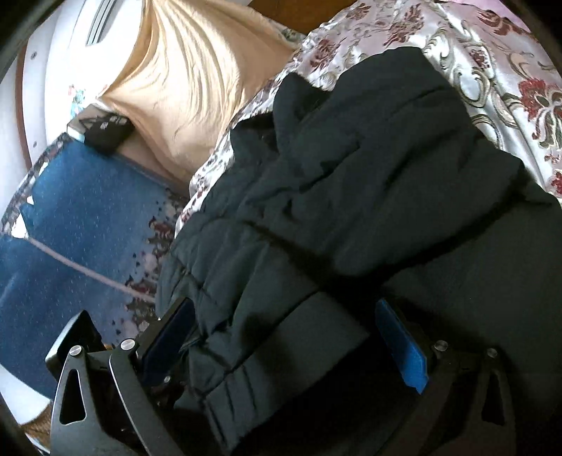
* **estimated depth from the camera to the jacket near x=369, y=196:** 12.6 centimetres
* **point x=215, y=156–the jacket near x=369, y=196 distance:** 70.4 centimetres
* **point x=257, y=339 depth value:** 11.8 centimetres
